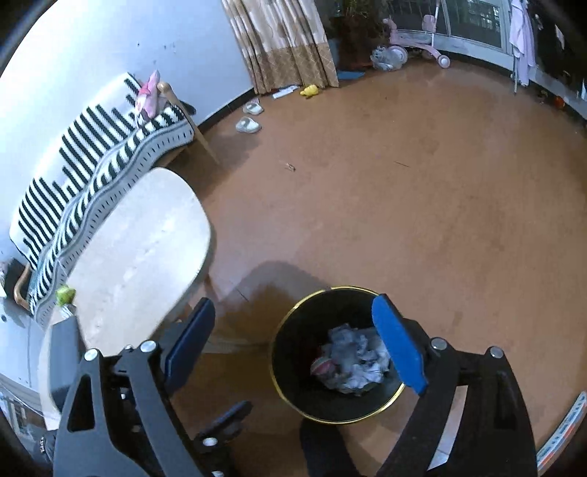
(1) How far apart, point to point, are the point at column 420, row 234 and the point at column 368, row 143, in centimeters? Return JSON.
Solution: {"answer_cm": 54.2}
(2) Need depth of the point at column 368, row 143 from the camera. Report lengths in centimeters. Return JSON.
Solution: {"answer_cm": 95.3}
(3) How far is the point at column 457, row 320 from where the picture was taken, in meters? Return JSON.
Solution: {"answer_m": 0.468}
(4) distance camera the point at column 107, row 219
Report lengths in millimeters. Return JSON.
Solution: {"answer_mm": 510}
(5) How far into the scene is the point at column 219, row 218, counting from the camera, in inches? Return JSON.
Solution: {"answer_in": 38.9}
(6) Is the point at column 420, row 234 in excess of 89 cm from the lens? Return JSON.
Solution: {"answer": false}
